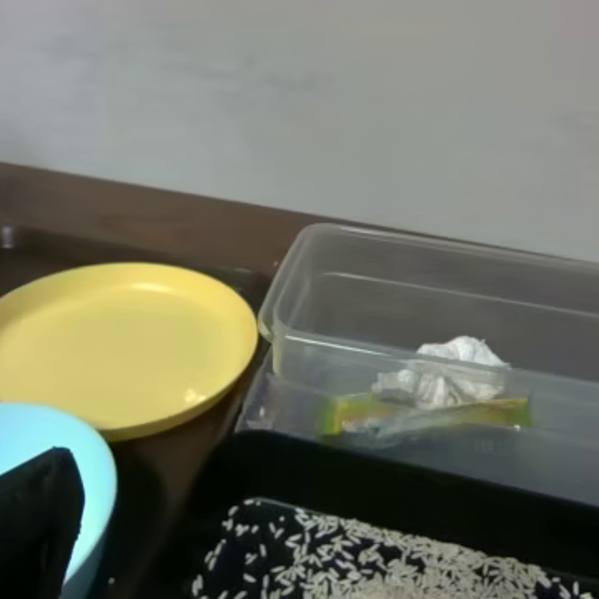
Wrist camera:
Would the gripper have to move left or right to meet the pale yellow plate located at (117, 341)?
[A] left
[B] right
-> A
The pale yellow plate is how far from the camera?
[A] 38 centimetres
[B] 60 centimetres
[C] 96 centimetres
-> A
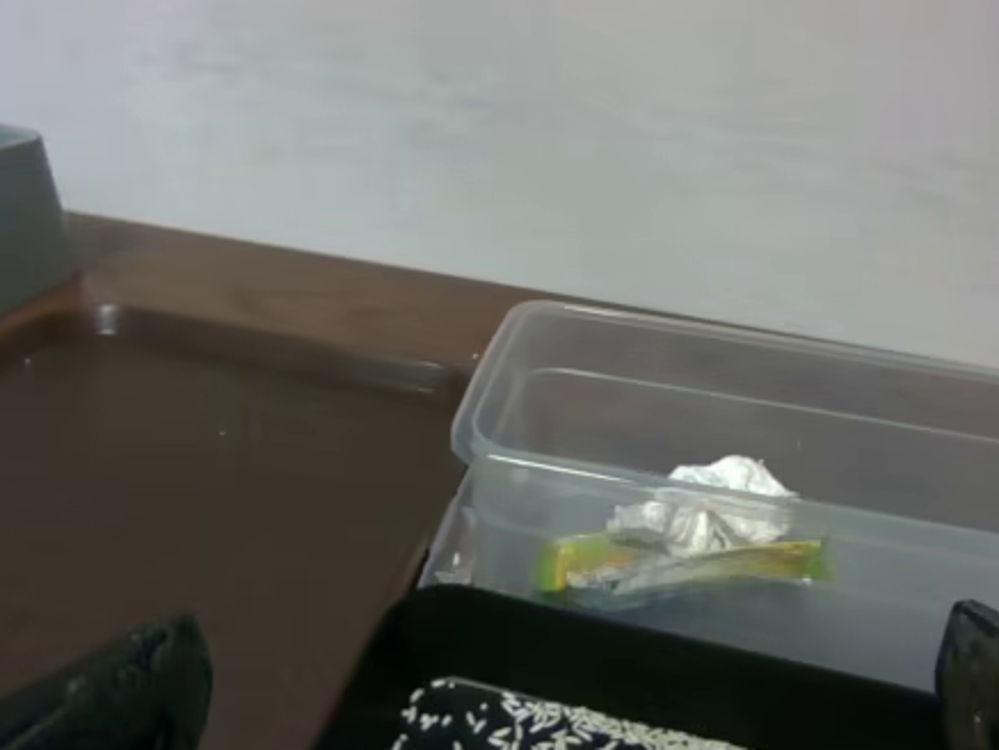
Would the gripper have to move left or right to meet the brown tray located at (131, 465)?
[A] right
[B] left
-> B
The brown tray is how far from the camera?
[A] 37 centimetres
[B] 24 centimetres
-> A
